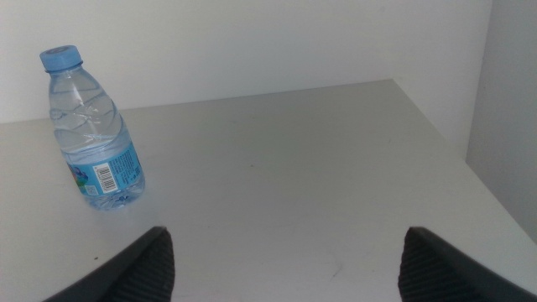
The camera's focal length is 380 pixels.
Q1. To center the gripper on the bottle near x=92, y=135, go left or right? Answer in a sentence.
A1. Relative to the end effector, the bottle near x=92, y=135 falls on the left.

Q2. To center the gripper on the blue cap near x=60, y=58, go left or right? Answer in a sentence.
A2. Relative to my fingers, the blue cap near x=60, y=58 is on my left.

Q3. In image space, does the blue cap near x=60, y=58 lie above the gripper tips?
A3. Yes.

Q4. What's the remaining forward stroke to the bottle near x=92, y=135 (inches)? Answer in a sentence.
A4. The approach depth from the fingertips to the bottle near x=92, y=135 is about 9.5 inches.

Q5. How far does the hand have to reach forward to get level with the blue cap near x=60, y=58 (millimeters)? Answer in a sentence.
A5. To be level with the blue cap near x=60, y=58, the gripper must still advance 237 millimeters.

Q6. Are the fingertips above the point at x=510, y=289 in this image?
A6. Yes.

